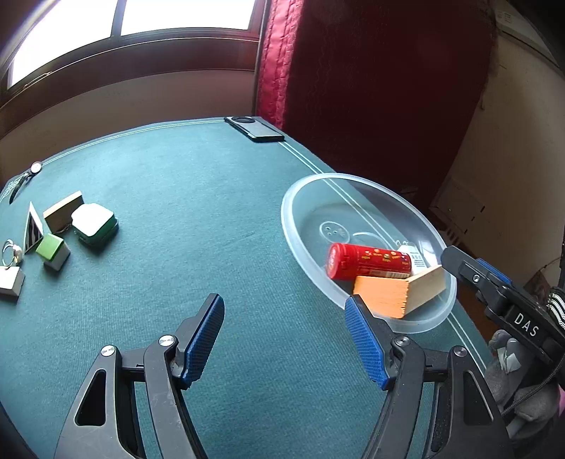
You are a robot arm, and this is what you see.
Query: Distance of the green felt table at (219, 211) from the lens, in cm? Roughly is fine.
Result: 24 centimetres.
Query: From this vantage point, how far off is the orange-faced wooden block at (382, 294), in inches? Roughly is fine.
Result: 6 inches.
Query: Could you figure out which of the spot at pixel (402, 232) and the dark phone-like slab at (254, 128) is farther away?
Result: The dark phone-like slab at (254, 128).
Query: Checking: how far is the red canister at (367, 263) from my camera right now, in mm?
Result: 188 millimetres.
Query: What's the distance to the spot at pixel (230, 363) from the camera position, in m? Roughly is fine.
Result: 0.13 metres.
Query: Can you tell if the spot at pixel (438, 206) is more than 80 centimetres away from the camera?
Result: Yes.
